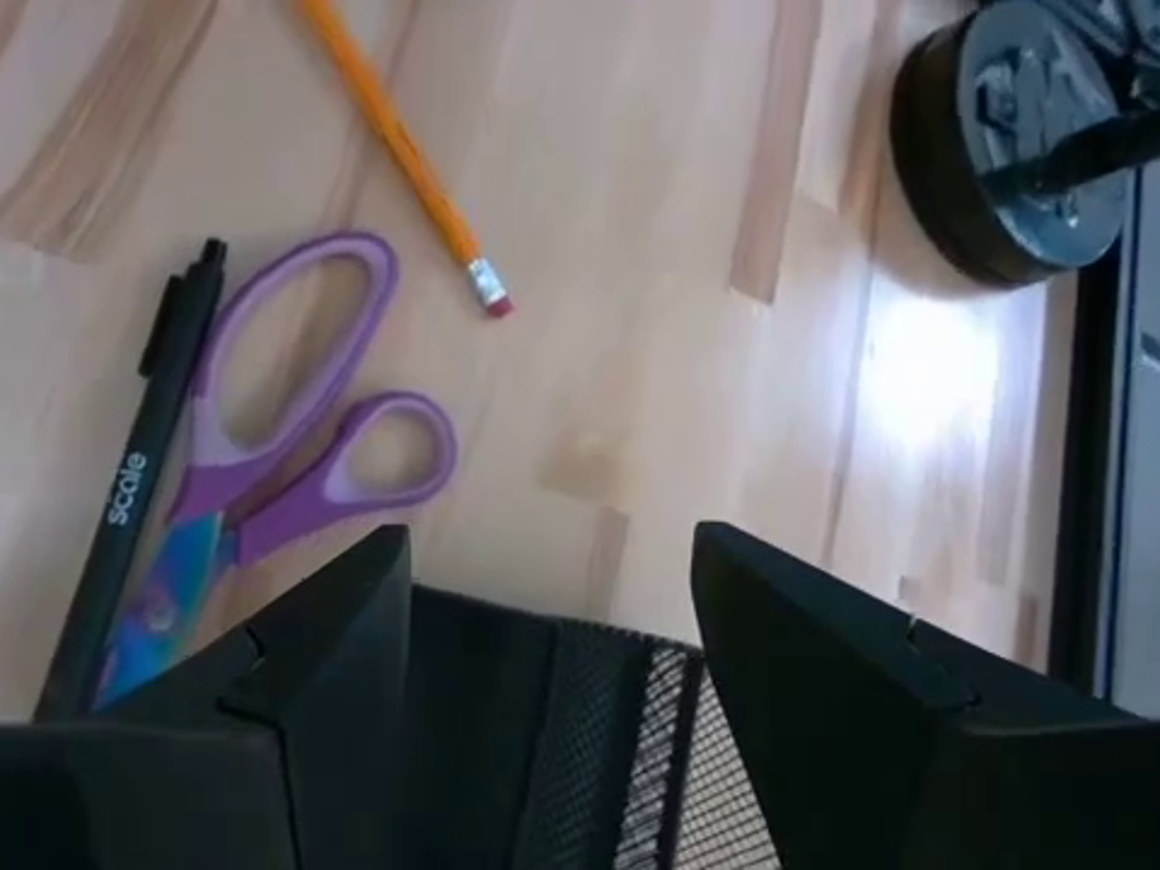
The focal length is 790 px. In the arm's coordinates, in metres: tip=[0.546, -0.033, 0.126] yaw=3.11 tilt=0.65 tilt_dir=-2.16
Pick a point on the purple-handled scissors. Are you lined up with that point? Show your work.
Purple-handled scissors: at (291, 511)
Where the gripper would land if lowered straight down: (360, 573)
Gap right in the picture ≈ -0.022 m
Gap up in the picture ≈ 0.017 m
Picture right, in the arm's axes = (cos(yaw), sin(yaw)) = (cos(3.11), sin(3.11)) = (-1.000, 0.032)
Picture up, in the arm's axes = (-sin(yaw), cos(yaw)) = (-0.032, -1.000)
Move = gap right × picture right + gap up × picture up = -0.022 × (-1.000, 0.032) + 0.017 × (-0.032, -1.000) = (0.021, -0.018) m
Target = tip + move = (0.546, -0.033) + (0.021, -0.018) = (0.567, -0.051) m
Distance to move = √(0.021² + (-0.018)²) = 0.028 m
Lined up (within 0.02 m)? 0.028 ≥ 0.02, so no
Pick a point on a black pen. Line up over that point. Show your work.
Black pen: at (136, 496)
Where the gripper would land if lowered straight down: (360, 573)
Gap right in the picture ≈ -0.062 m
Gap up in the picture ≈ 0.018 m
Picture right, in the arm's axes = (cos(yaw), sin(yaw)) = (cos(3.11), sin(3.11)) = (-1.000, 0.032)
Picture up, in the arm's axes = (-sin(yaw), cos(yaw)) = (-0.032, -1.000)
Move = gap right × picture right + gap up × picture up = -0.062 × (-1.000, 0.032) + 0.018 × (-0.032, -1.000) = (0.061, -0.020) m
Target = tip + move = (0.546, -0.033) + (0.061, -0.020) = (0.607, -0.053) m
Distance to move = √(0.061² + (-0.020)²) = 0.064 m
Lined up already (within 0.02 m)? 0.064 ≥ 0.02, so no
